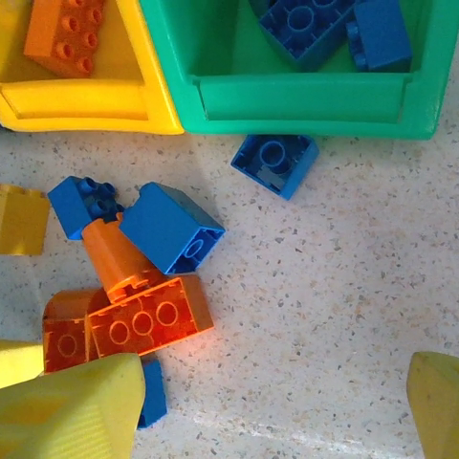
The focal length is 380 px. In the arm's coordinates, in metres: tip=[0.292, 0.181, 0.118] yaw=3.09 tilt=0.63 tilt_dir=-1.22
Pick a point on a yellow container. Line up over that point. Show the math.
Yellow container: pixel (77, 104)
Where the gripper would land: (330, 321)
Error right in the picture ~ -0.125 m
Error up in the picture ~ 0.117 m
Picture right, in the arm's axes = (cos(yaw), sin(yaw)) = (cos(3.09), sin(3.09)) = (-0.999, 0.052)
Picture up, in the arm's axes = (-sin(yaw), cos(yaw)) = (-0.052, -0.999)
Move = error right * picture right + error up * picture up = -0.125 * (-0.999, 0.052) + 0.117 * (-0.052, -0.999) = (0.119, -0.123) m
Target = tip + move = (0.292, 0.181) + (0.119, -0.123) = (0.411, 0.058) m
Length of the move = sqrt(0.119**2 + (-0.123)**2) = 0.171 m
Lined up to begin with (within 0.02 m)? 0.171 >= 0.02, so no
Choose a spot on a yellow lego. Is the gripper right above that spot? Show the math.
Yellow lego: pixel (5, 220)
Where the gripper would land: (330, 321)
Error right in the picture ~ -0.188 m
Error up in the picture ~ 0.058 m
Picture right, in the arm's axes = (cos(yaw), sin(yaw)) = (cos(3.09), sin(3.09)) = (-0.999, 0.052)
Picture up, in the arm's axes = (-sin(yaw), cos(yaw)) = (-0.052, -0.999)
Move = error right * picture right + error up * picture up = -0.188 * (-0.999, 0.052) + 0.058 * (-0.052, -0.999) = (0.185, -0.068) m
Target = tip + move = (0.292, 0.181) + (0.185, -0.068) = (0.477, 0.113) m
Length of the move = sqrt(0.185**2 + (-0.068)**2) = 0.197 m
Lined up (within 0.02 m)? 0.197 >= 0.02, so no
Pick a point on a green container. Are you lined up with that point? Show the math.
Green container: pixel (306, 100)
Where the gripper would land: (330, 321)
Error right in the picture ~ -0.001 m
Error up in the picture ~ 0.100 m
Picture right, in the arm's axes = (cos(yaw), sin(yaw)) = (cos(3.09), sin(3.09)) = (-0.999, 0.052)
Picture up, in the arm's axes = (-sin(yaw), cos(yaw)) = (-0.052, -0.999)
Move = error right * picture right + error up * picture up = -0.001 * (-0.999, 0.052) + 0.100 * (-0.052, -0.999) = (-0.004, -0.100) m
Target = tip + move = (0.292, 0.181) + (-0.004, -0.100) = (0.288, 0.081) m
Length of the move = sqrt((-0.004)**2 + (-0.100)**2) = 0.100 m
Lined up (within 0.02 m)? 0.100 >= 0.02, so no
